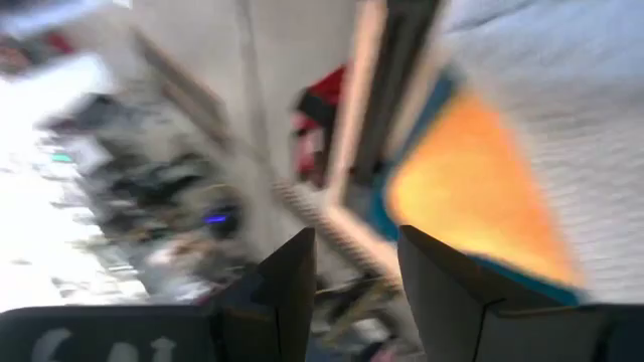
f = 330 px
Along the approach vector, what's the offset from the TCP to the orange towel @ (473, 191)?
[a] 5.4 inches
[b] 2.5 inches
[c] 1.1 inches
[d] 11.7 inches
c
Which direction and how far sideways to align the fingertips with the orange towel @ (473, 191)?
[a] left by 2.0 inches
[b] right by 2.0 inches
b
